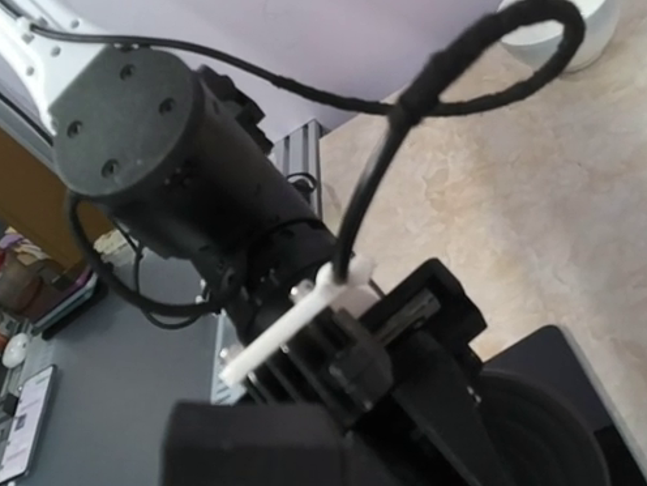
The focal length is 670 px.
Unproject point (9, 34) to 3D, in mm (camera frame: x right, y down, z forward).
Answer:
(-170, -111, 332)

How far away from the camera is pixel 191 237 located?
235 mm

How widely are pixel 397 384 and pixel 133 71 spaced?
138 millimetres

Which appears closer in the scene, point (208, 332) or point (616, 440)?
point (616, 440)

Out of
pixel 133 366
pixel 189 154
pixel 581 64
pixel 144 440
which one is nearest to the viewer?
pixel 189 154

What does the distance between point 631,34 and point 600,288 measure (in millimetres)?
276

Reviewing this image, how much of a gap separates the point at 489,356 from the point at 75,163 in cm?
33.4

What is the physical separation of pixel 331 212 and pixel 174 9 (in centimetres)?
30.3

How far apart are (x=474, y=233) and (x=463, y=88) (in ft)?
0.674

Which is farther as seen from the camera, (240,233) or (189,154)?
(240,233)

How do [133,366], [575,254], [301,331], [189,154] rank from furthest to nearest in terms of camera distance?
[133,366]
[575,254]
[189,154]
[301,331]

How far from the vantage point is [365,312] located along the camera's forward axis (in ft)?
0.727

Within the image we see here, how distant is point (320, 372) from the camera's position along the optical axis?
14.8 centimetres

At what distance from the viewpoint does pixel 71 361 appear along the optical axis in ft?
2.793

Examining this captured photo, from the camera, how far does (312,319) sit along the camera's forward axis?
0.156 m

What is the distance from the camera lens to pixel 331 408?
0.145m

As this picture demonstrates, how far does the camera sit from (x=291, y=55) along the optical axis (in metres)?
0.784

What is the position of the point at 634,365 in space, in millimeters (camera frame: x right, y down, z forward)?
(192, 77, 384)

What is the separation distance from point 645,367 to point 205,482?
370 millimetres

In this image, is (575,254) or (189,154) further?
(575,254)

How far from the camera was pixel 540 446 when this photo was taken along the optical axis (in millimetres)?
255

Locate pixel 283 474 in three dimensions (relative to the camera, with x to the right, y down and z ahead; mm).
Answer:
(-5, 29, 80)

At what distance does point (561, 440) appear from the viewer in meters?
0.254
